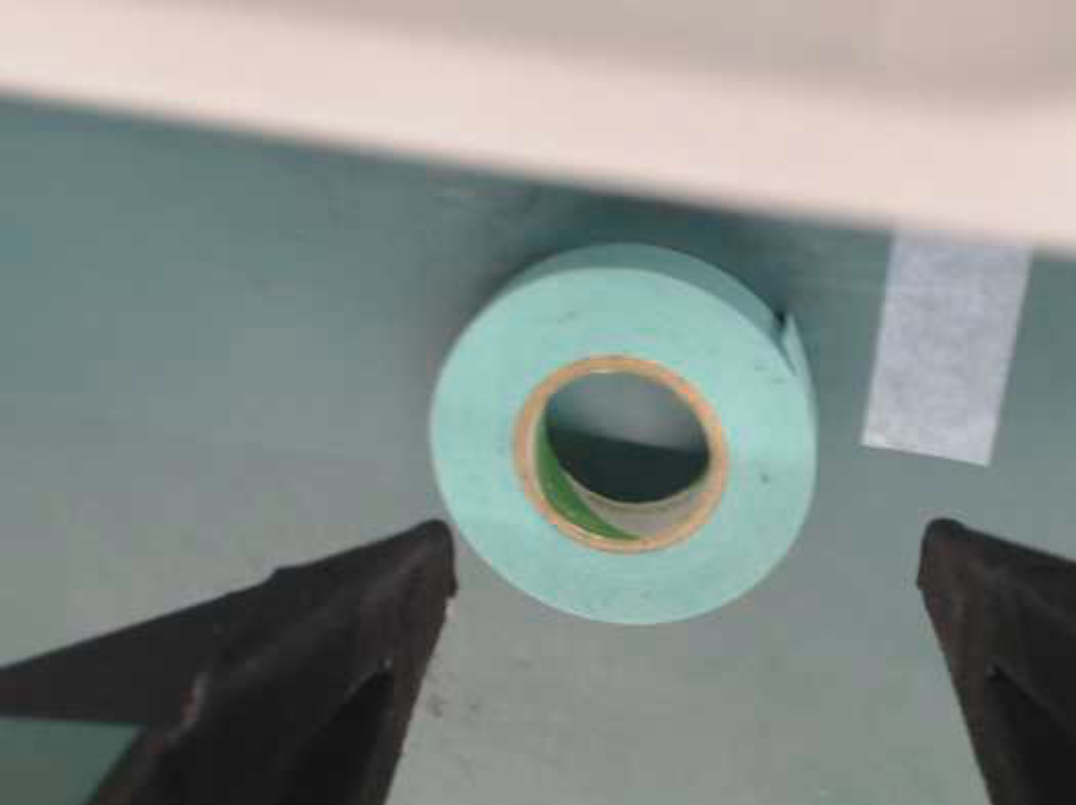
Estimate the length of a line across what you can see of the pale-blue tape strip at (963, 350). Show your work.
True span ≈ 1.8 cm
Edge pixels: (875, 337), (1011, 358)
Span in the image = √((1011 − 875)² + (358 − 337)²) = 138 px
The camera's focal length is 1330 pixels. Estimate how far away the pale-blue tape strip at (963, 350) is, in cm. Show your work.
Depth = focal length × true span / span in the image = 1330 × 1.8 / 138 = 17.3 cm
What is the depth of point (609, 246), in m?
0.176
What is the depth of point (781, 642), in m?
0.203
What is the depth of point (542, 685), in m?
0.213
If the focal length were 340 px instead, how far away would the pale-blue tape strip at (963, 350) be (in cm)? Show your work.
Depth = focal length × true span / span in the image = 340 × 1.8 / 138 = 4.4 cm
